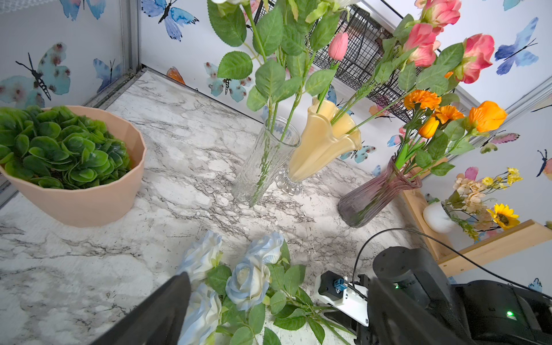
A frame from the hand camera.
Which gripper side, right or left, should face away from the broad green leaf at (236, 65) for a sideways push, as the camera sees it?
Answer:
right
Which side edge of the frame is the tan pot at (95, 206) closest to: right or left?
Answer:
left
